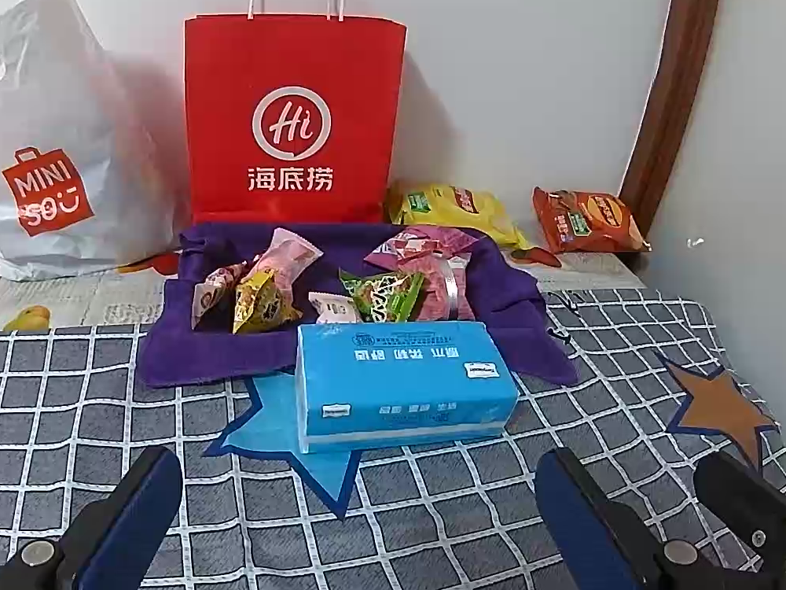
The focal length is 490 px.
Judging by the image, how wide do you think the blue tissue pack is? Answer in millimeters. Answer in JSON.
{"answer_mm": 92}
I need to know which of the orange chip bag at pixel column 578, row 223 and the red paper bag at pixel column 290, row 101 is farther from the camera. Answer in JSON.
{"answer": "orange chip bag"}
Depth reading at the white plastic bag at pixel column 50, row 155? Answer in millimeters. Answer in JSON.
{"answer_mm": 393}
